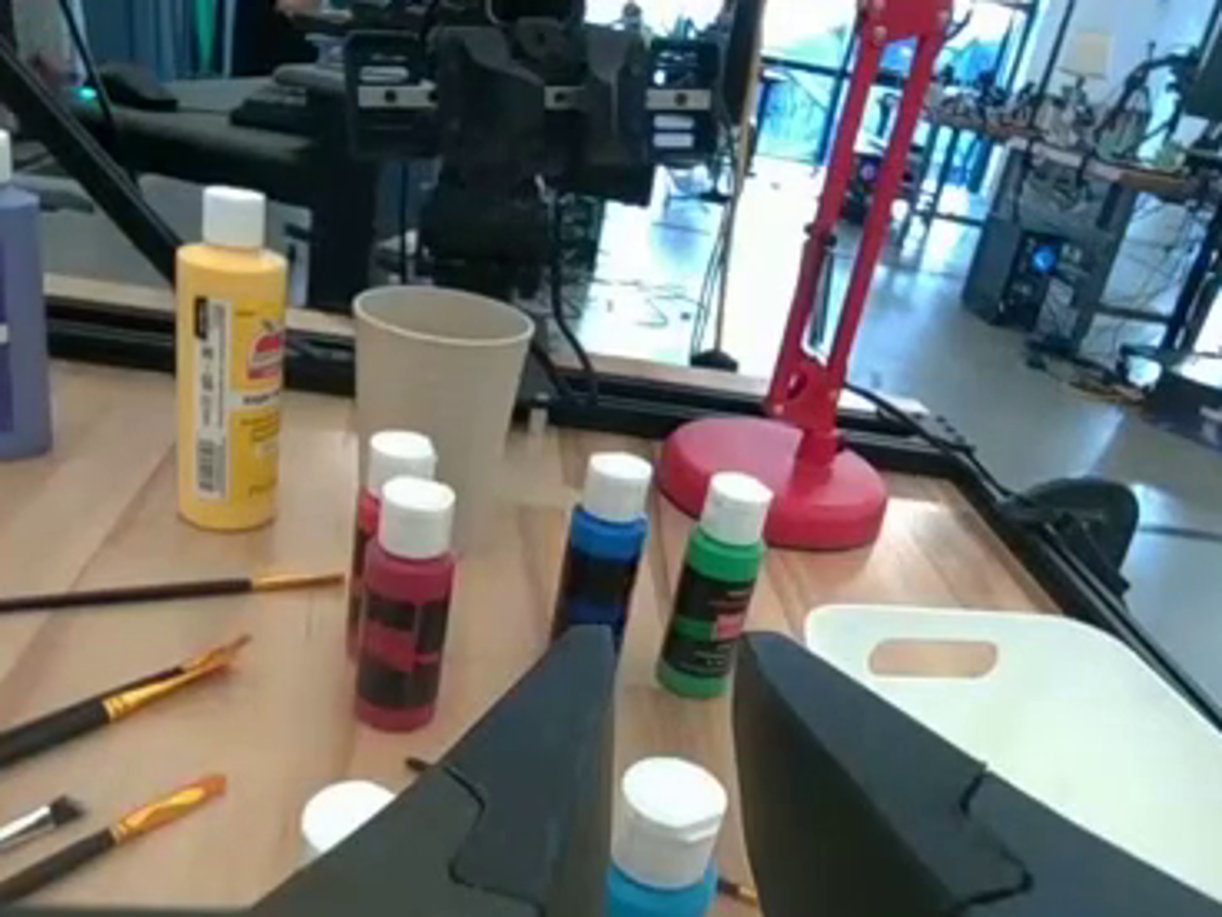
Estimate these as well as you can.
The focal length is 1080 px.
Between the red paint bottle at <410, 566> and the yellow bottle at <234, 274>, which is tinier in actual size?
red paint bottle
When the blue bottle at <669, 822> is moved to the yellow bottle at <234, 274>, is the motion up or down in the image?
up
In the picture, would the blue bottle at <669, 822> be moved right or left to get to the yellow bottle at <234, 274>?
left
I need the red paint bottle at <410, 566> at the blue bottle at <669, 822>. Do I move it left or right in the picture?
right
